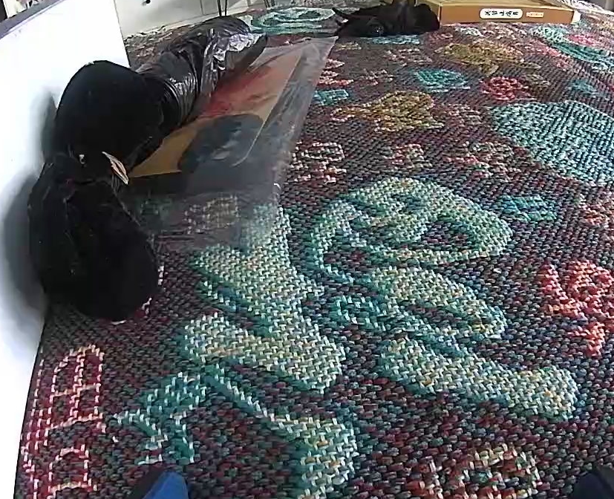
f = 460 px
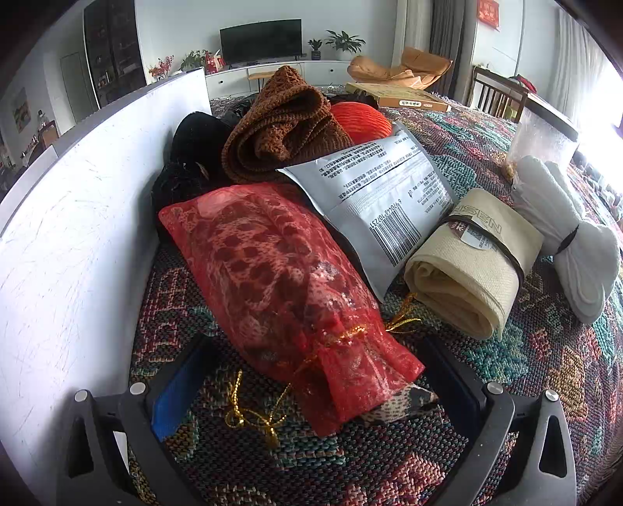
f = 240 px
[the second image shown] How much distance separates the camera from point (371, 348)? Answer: 66 millimetres
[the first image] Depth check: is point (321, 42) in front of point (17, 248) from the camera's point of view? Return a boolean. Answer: False
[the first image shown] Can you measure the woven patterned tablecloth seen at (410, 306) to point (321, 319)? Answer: 29 millimetres
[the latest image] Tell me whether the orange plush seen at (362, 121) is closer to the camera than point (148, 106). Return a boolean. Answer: False
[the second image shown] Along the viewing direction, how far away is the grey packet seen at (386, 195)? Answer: 128 millimetres
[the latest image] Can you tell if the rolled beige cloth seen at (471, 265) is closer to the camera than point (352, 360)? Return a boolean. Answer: False
